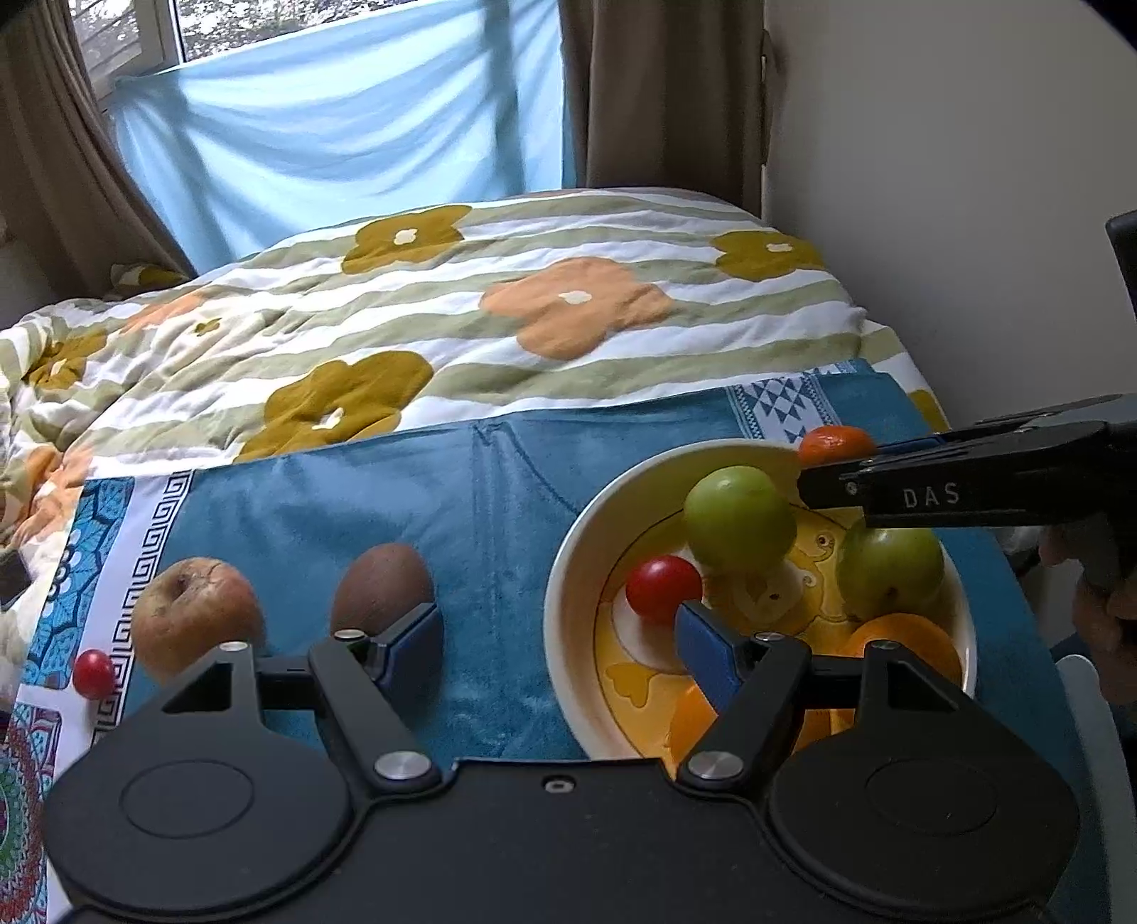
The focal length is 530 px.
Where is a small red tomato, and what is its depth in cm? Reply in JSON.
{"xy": [661, 582], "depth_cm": 21.9}
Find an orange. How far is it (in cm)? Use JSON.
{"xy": [826, 444], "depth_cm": 20.9}
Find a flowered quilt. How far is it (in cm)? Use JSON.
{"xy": [574, 296], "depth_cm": 77.1}
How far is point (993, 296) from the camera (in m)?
0.576
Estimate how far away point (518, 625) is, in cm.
23.9
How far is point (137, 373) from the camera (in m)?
0.760
